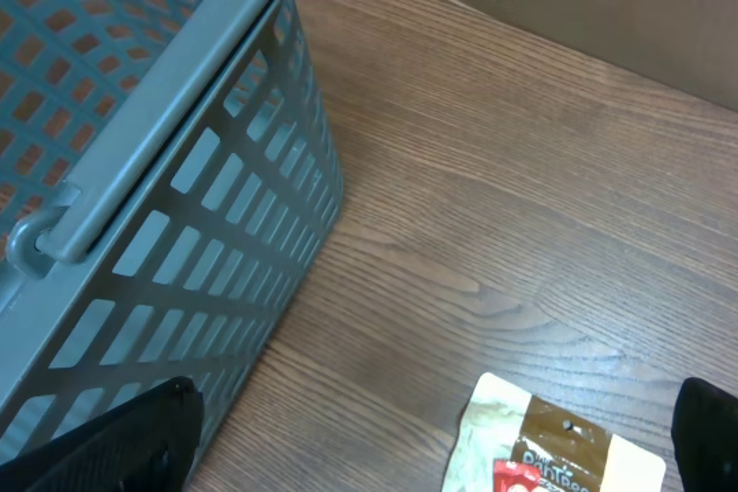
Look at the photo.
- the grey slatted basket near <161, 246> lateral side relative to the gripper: left
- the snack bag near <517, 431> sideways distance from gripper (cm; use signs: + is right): +7
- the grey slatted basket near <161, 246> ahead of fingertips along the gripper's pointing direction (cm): 8
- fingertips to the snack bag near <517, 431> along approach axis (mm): 179
